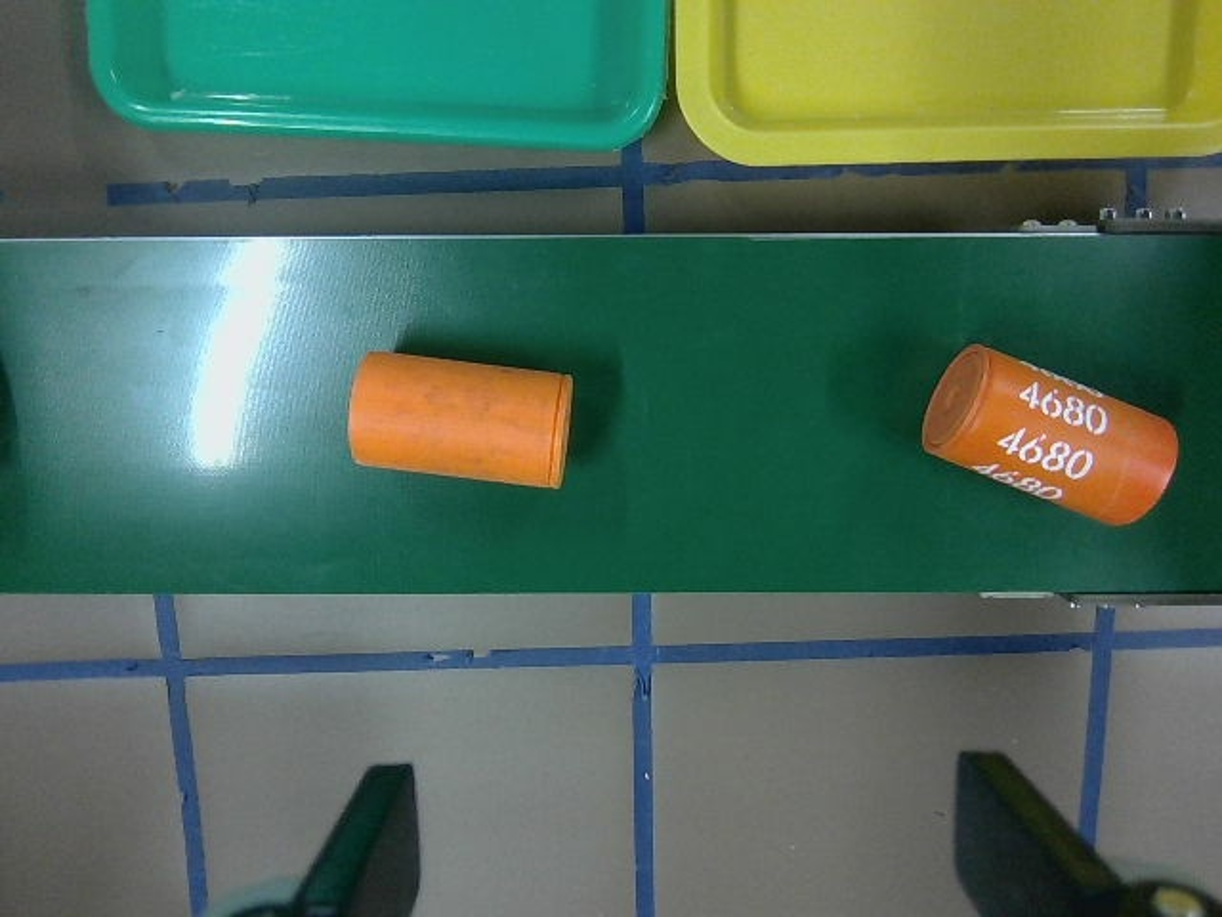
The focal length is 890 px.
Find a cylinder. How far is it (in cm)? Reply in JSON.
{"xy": [1007, 419], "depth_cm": 32.8}
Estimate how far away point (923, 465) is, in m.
0.368
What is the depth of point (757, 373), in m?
0.362
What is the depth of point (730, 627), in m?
0.456
